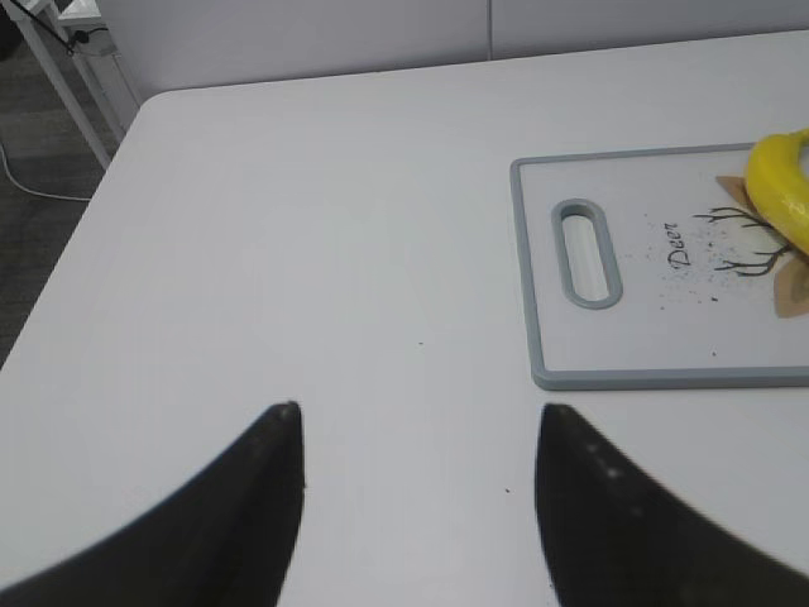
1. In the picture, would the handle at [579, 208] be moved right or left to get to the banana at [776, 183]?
Right
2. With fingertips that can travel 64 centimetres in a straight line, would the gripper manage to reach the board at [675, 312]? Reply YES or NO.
YES
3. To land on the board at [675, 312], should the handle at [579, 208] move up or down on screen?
Down
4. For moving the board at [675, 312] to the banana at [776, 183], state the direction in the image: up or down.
Up
